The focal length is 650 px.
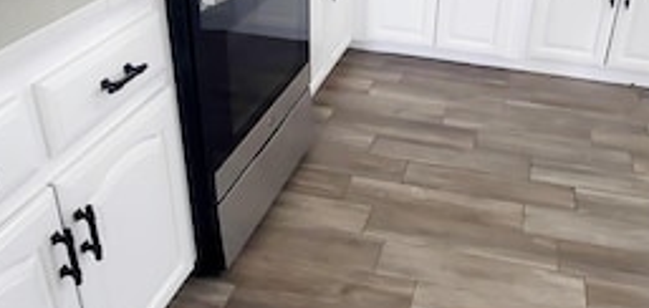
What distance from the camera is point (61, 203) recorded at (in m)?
1.22

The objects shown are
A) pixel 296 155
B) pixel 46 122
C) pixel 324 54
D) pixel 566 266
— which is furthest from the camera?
pixel 324 54

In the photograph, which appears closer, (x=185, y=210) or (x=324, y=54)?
(x=185, y=210)

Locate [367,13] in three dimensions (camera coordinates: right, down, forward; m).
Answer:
(0.22, -0.68, 3.04)

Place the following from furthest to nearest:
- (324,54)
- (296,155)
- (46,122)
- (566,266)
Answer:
1. (324,54)
2. (296,155)
3. (566,266)
4. (46,122)

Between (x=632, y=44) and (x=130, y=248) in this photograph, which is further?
(x=632, y=44)

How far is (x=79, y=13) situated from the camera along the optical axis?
3.70 feet

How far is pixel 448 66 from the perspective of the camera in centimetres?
304

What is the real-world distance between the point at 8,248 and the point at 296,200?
113cm

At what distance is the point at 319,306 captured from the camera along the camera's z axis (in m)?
1.78

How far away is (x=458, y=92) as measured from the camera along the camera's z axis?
2822 millimetres

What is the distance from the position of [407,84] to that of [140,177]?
5.51 feet

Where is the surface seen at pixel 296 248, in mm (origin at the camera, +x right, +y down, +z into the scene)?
(-70, 270, 1973)

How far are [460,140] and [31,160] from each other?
169 cm

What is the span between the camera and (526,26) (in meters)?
2.84

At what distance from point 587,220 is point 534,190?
0.21 metres

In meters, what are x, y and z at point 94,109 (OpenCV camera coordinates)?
(-0.42, -0.09, 1.25)

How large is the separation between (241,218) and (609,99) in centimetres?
178

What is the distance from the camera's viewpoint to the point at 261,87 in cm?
184

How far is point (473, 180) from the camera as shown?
225 cm

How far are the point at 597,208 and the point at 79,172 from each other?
5.28ft

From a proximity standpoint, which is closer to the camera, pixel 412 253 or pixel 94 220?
pixel 94 220

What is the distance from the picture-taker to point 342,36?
291 cm
